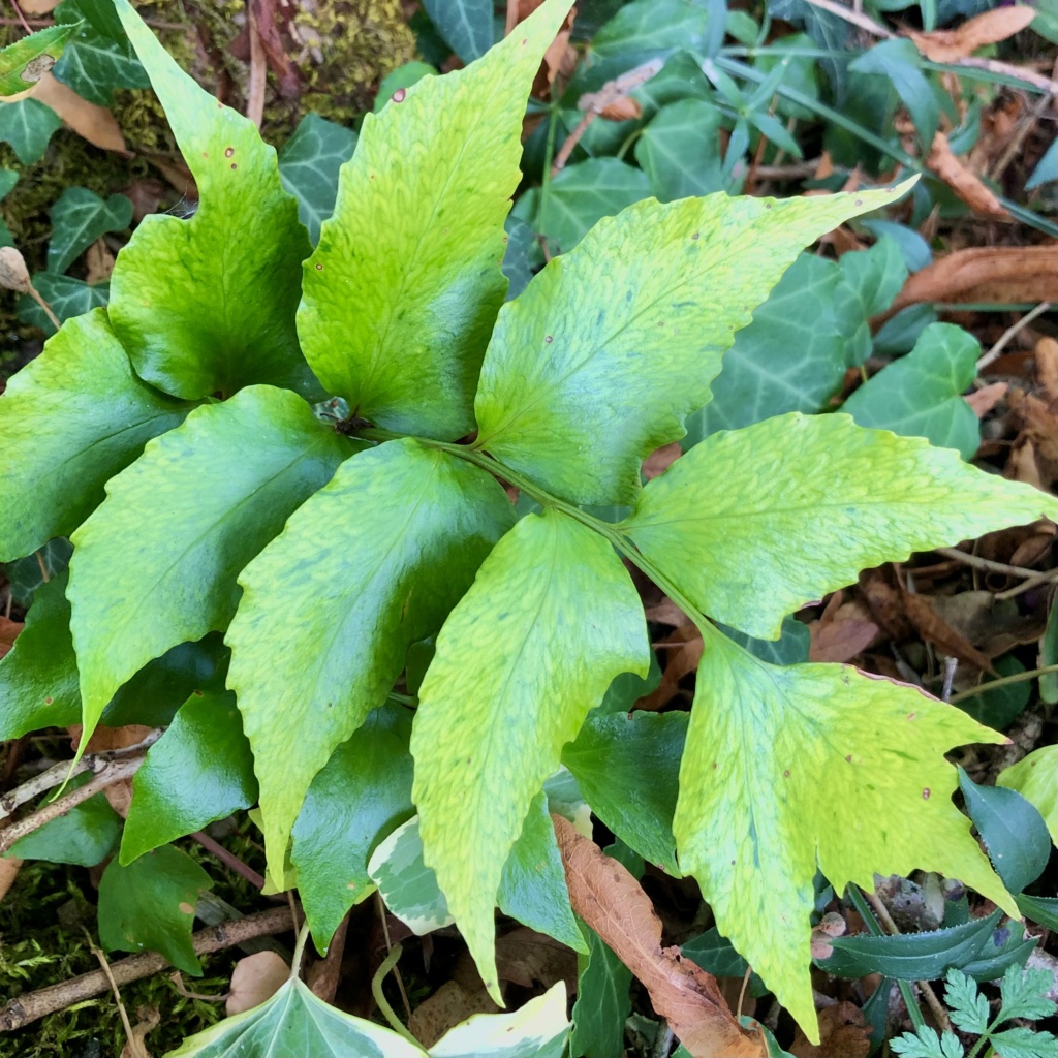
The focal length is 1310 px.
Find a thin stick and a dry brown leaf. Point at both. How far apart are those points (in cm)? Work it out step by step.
Thin stick: at (985, 563), depth ≈ 38.3 cm
Dry brown leaf: at (972, 34), depth ≈ 41.0 cm
Difference across the image ≈ 16.5 cm
Depth difference = 41.0 - 38.3 = 2.7 cm
Total distance = sqrt(difference across the image^2 + depth difference^2) = sqrt(16.5^2 + 2.7^2) = 16.7 cm
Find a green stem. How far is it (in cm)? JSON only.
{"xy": [385, 1002], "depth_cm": 30.7}
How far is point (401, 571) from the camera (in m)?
0.263
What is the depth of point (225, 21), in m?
0.332
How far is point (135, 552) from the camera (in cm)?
25.0
